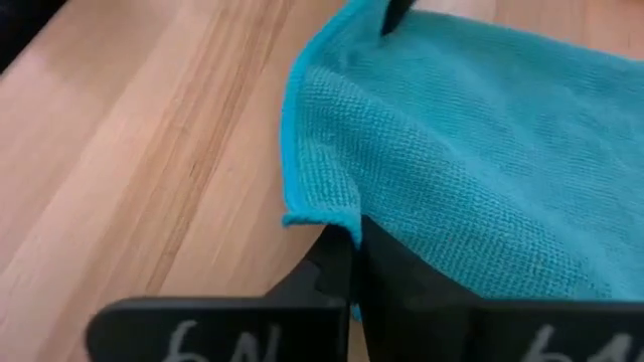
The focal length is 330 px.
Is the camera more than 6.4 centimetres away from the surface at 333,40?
Yep

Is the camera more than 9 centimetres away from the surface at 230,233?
Yep

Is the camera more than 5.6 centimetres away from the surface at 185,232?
Yep

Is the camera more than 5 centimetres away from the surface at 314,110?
Yep

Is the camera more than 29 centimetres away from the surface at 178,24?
Nope

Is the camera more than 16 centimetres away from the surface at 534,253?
Nope

